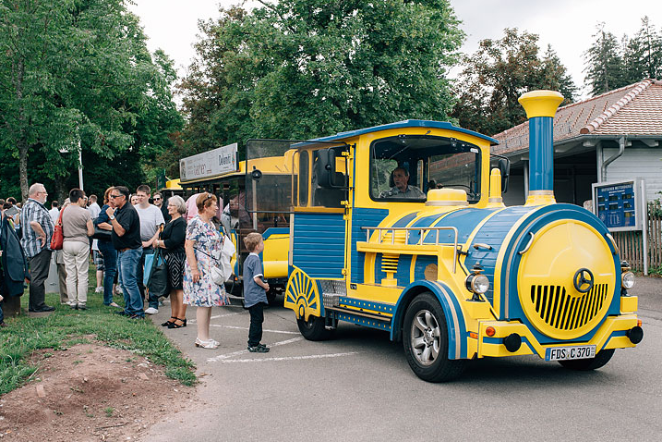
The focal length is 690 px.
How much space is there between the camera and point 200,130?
39.0 metres

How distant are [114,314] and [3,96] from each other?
10.3 meters

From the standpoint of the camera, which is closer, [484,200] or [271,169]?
[484,200]

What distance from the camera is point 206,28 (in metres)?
39.7

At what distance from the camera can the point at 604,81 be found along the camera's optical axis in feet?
224

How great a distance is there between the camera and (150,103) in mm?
28534

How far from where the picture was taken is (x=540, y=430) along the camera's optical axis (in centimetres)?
499

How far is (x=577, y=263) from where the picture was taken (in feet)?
20.0

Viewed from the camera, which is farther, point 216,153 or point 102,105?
point 102,105

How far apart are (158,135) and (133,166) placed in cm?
253

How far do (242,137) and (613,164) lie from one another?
19.2 metres

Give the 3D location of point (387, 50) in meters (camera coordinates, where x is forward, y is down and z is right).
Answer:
(20.41, -5.05, 1.67)

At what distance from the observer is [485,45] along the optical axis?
129 feet

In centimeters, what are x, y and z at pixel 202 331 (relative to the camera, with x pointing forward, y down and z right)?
(821, 131, -153)

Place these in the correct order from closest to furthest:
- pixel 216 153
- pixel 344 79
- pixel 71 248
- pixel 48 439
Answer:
pixel 48 439 < pixel 71 248 < pixel 216 153 < pixel 344 79

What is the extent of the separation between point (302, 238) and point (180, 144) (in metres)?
36.0

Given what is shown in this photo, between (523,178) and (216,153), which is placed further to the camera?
(523,178)

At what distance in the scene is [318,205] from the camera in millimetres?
8200

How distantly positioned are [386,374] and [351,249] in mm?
1648

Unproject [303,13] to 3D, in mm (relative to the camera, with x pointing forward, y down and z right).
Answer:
(20507, -6198, -830)

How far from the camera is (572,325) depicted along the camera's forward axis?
6129 mm

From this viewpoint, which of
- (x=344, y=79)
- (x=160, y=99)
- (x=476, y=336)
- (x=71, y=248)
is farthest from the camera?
(x=160, y=99)

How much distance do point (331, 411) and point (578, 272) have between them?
2.46 m
